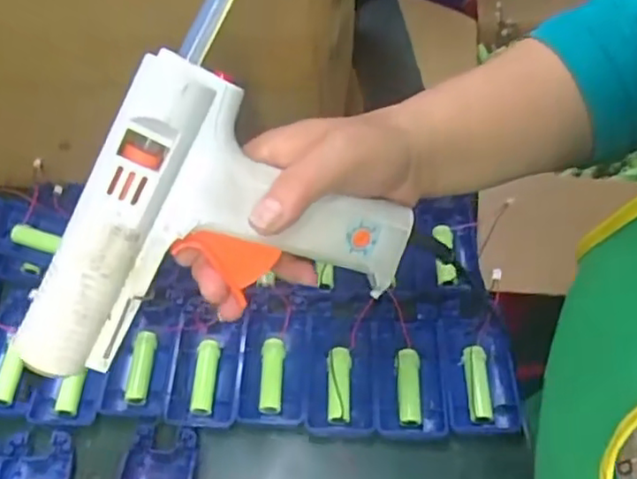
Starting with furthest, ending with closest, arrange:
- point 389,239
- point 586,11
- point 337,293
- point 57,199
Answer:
point 57,199 > point 337,293 > point 586,11 > point 389,239

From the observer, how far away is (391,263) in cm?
35.2

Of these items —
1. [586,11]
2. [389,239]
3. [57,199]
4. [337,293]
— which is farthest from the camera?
[57,199]

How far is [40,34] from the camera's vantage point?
0.41 metres

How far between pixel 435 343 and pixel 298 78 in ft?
0.66

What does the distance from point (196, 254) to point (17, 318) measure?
211 millimetres

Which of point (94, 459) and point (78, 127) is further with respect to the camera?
point (78, 127)

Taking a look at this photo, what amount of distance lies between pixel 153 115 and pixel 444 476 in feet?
0.91

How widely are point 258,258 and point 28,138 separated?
0.26 m

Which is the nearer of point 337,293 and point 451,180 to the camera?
point 451,180

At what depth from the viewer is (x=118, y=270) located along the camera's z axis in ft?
1.05

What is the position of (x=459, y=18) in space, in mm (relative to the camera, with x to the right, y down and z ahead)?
(205, -320, 943)

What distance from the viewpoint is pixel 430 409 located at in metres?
0.42

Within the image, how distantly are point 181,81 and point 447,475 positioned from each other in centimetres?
28.2

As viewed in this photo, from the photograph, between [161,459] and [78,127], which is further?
[78,127]

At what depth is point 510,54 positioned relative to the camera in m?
0.38

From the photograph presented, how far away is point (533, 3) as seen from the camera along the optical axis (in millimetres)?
890

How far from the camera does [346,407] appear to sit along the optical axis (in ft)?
1.36

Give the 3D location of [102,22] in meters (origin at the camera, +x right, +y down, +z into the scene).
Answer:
(-0.136, -0.136, 0.408)

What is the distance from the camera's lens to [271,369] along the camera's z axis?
0.44 meters

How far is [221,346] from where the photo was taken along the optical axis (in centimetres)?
45.6

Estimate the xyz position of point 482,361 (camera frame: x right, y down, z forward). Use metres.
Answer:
(0.109, 0.080, 0.433)

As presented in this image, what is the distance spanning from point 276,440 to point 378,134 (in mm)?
213
